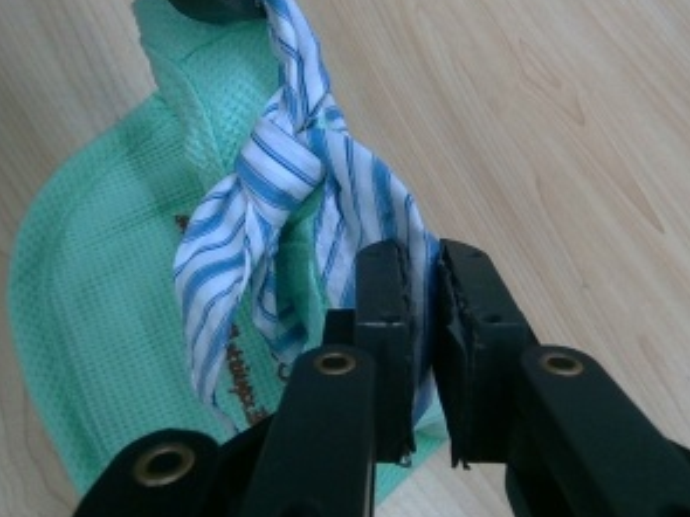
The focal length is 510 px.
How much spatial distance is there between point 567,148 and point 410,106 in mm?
88

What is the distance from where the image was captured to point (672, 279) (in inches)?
9.70

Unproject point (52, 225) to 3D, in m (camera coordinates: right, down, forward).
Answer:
(-0.108, -0.012, 0.195)

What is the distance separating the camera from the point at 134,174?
207 mm

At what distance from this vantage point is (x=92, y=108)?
0.217 m

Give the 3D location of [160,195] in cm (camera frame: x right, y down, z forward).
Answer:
(-7.2, -2.5, 20.5)

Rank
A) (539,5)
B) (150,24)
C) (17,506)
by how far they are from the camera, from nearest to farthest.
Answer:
(150,24) < (17,506) < (539,5)

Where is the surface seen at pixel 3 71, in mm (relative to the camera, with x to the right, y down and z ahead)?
(-140, -77, 216)

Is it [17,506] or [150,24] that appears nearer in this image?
[150,24]

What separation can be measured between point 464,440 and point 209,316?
0.049m

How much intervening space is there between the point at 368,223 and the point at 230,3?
53 millimetres

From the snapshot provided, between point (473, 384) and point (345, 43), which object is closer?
point (473, 384)

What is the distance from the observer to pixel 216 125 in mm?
122

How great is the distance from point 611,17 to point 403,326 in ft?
1.066

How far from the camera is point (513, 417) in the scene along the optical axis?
0.240 ft

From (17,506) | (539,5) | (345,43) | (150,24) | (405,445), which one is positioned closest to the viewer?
(405,445)

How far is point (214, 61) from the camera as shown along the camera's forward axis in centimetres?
11.7

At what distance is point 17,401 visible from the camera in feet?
0.578

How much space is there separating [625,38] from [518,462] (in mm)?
321

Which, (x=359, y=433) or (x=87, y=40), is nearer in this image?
(x=359, y=433)

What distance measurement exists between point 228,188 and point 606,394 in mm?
74

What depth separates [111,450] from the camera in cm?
17.3

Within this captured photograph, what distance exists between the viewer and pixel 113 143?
210 mm
